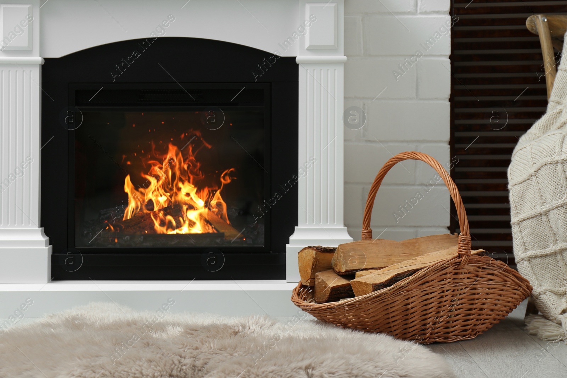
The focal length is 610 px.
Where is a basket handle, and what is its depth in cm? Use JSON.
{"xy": [448, 183], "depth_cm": 134.1}
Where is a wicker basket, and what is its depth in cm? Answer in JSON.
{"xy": [429, 288], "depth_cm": 130.8}
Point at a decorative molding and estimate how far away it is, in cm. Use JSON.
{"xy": [320, 162], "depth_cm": 171.7}
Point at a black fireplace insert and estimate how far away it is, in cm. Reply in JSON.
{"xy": [170, 162], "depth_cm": 176.8}
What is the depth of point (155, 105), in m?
1.748
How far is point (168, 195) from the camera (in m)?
1.768
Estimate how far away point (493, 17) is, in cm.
197.6
